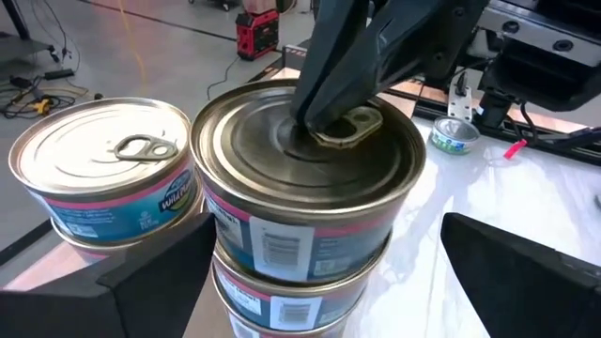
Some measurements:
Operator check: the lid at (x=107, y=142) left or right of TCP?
left

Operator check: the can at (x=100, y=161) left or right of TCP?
left

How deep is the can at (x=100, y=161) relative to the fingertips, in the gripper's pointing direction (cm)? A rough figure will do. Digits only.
5

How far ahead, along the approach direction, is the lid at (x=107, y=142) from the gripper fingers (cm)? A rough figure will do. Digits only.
6

